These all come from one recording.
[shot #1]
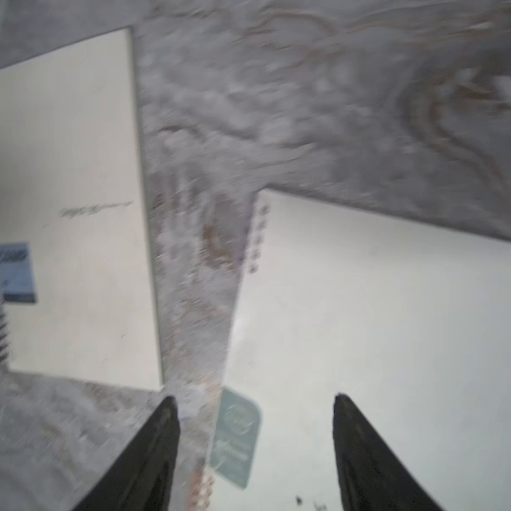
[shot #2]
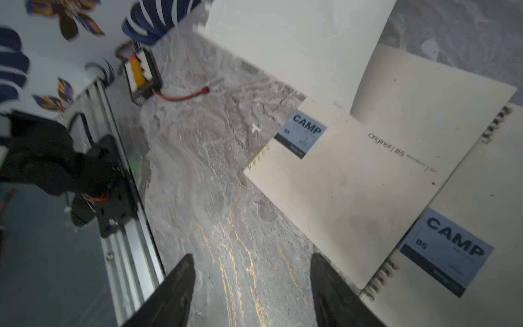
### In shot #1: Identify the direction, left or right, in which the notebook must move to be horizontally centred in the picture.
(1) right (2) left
(2) left

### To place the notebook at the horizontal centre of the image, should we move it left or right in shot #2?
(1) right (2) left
(2) left

